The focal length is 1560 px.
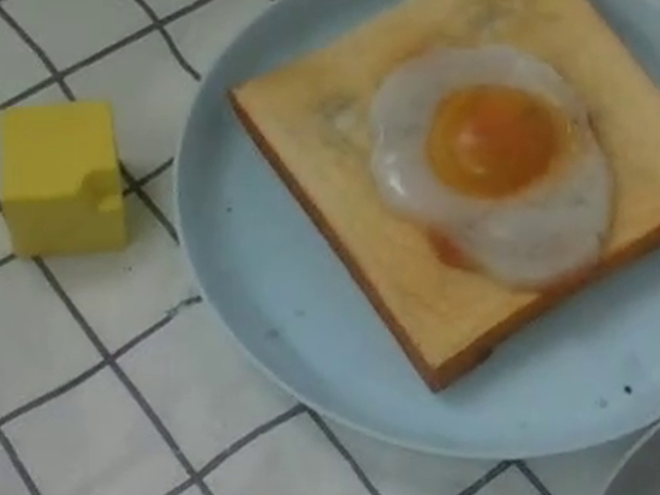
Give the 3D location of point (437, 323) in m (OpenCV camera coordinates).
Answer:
(0.031, 0.022, 0.458)

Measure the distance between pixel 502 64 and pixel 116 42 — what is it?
0.136 metres

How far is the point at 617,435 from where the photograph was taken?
44.2 centimetres

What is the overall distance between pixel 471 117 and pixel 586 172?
39 millimetres

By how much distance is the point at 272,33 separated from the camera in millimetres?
522

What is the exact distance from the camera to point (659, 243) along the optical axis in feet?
1.589

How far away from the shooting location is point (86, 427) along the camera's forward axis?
460 millimetres

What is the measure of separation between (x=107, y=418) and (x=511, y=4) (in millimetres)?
186

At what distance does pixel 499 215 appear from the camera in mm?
467

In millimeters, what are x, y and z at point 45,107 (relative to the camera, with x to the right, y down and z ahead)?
(-88, -44, 480)

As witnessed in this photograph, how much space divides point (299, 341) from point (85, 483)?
0.077 metres

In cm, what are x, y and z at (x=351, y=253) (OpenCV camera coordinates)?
(0.6, 0.2, 46.9)

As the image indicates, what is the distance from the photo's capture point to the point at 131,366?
18.49 inches

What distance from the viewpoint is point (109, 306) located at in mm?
481

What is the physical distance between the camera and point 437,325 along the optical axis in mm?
457

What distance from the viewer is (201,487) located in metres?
0.450

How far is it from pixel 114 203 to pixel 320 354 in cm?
7.8

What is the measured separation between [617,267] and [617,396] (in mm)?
43
